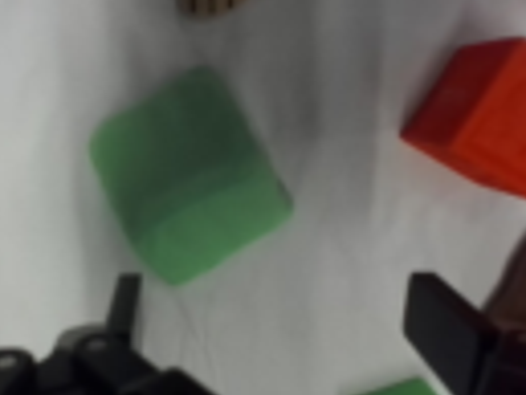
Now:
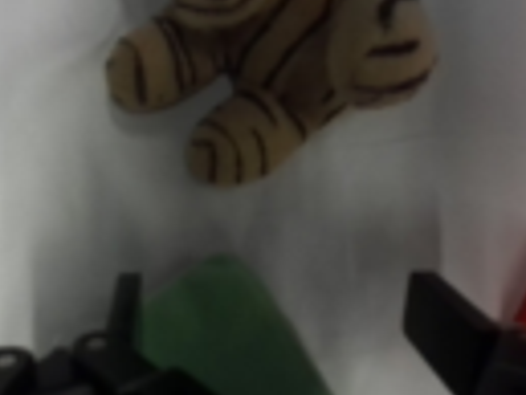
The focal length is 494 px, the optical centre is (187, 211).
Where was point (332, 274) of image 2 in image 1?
[283, 80]
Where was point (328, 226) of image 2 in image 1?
[282, 44]
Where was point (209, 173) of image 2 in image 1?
[193, 0]
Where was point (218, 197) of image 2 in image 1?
[202, 21]
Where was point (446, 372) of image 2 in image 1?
on the gripper
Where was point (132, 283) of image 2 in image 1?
on the gripper
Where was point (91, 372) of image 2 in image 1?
on the gripper
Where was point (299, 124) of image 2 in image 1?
out of view
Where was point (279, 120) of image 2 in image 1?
out of view
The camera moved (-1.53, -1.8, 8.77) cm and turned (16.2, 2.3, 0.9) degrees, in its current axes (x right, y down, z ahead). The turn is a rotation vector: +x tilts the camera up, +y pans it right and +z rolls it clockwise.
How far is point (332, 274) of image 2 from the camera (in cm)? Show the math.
Same point in image 1: (283, 80)
Lens distortion: small
Corrected for the turn = (283, 80) rotated by (-16.2, -2.3, -0.9) degrees = (259, 222)
Shift in x = 259 - 332 = -73 px
Pixels from centre = 259 - 187 = 72 px
Depth = (focal length * move right - pixels from centre * move ahead) / shift = (494 * (-1.53) - 72 * 8.77) / (-73) = (-755.82 - 631.44) / (-73) = -1387.26 / (-73) = 19.0 cm
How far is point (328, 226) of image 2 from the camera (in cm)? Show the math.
Same point in image 1: (282, 44)
Lens distortion: small
Corrected for the turn = (282, 44) rotated by (-16.2, -2.3, -0.9) degrees = (256, 189)
Shift in x = 256 - 328 = -72 px
Pixels from centre = 256 - 187 = 69 px
Depth = (focal length * move right - pixels from centre * move ahead) / shift = (494 * (-1.53) - 69 * 8.77) / (-72) = (-755.82 - 605.13) / (-72) = -1360.95 / (-72) = 18.9 cm
